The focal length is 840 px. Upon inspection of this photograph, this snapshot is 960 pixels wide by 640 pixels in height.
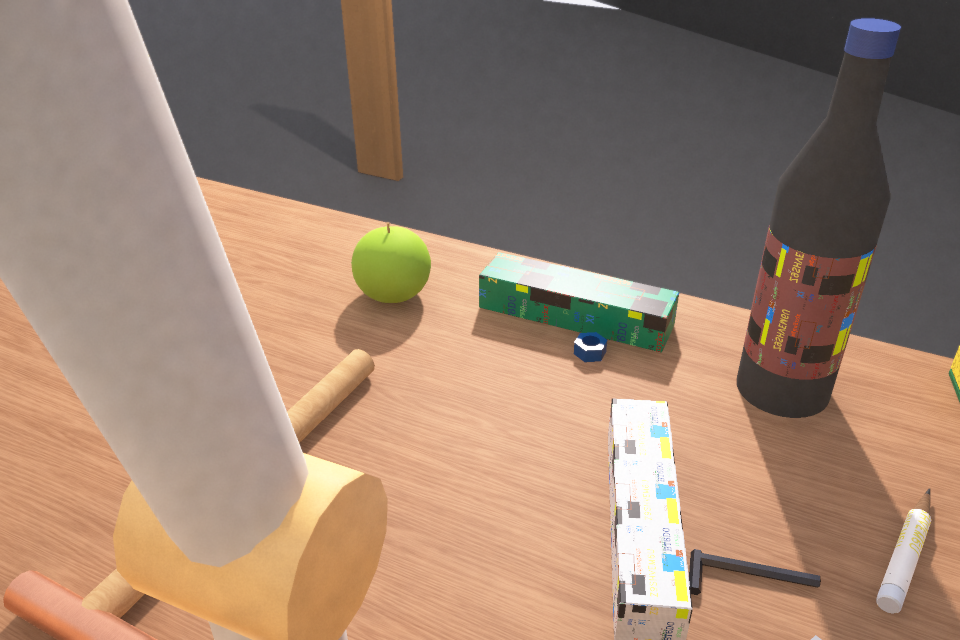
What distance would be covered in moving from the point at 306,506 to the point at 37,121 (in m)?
0.177

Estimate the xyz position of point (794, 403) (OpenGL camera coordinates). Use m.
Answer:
(0.251, -0.067, -0.672)

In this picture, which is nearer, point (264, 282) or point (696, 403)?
point (696, 403)

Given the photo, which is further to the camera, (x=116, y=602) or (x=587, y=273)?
(x=587, y=273)

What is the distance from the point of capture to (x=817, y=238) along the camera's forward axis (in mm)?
590

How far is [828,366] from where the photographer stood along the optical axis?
2.146ft

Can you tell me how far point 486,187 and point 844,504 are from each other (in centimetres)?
259.7

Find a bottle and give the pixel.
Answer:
(821,240)

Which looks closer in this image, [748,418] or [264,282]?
[748,418]

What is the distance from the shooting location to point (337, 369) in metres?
0.697

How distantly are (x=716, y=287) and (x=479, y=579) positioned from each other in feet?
6.997

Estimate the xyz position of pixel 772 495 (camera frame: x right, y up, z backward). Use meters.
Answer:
(0.213, -0.128, -0.612)

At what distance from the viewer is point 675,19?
475.1cm

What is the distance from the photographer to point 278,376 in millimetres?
730

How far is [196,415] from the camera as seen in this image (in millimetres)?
259

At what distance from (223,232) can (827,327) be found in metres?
0.638

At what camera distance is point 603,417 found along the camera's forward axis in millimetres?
683

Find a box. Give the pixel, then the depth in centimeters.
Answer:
[646,525], 53.9 centimeters

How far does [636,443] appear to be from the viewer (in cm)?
60.0
